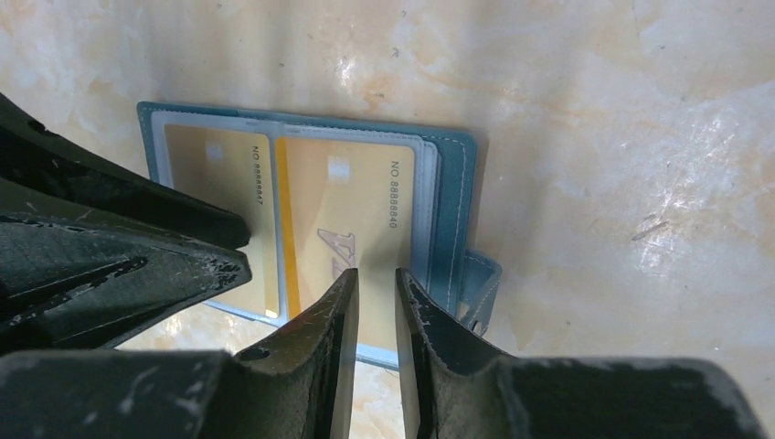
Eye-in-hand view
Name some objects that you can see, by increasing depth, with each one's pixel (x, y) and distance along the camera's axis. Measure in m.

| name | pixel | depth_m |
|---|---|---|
| blue card holder | [464, 283] | 0.144 |
| beige card | [344, 205] | 0.148 |
| beige card | [229, 170] | 0.165 |

